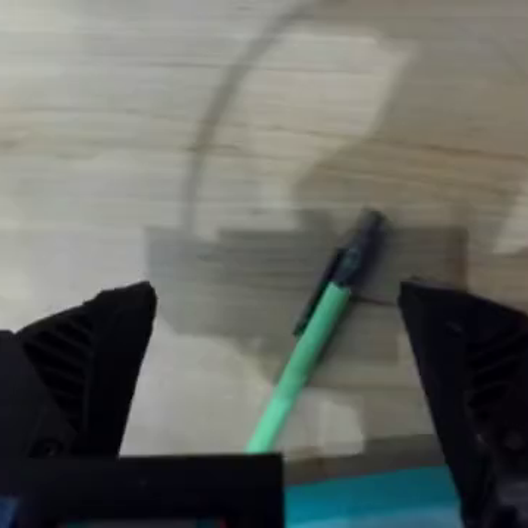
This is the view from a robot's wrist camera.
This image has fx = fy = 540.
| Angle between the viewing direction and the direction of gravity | 20° |
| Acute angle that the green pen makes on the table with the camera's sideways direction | 65° |
